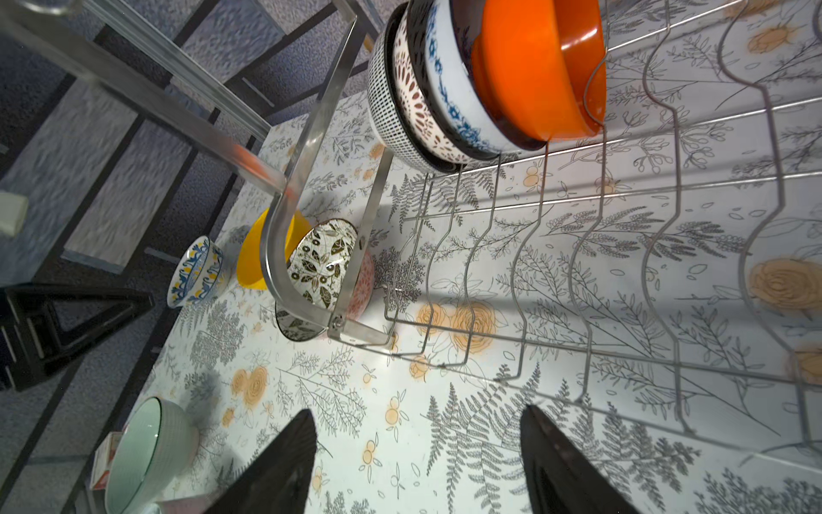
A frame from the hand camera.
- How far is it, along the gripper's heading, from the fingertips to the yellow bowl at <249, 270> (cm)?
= 25.9
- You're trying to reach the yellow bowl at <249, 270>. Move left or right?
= left
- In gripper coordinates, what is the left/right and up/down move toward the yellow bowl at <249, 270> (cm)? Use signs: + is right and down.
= (-21.5, 8.9)
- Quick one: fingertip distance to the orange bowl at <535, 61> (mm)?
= 161
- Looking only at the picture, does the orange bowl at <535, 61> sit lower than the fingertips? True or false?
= false
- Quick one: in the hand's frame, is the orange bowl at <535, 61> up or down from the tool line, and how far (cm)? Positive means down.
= -10.6
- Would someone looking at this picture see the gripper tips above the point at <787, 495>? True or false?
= true
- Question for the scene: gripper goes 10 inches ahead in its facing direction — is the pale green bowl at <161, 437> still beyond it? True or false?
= false
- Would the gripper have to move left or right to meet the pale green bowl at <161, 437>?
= left
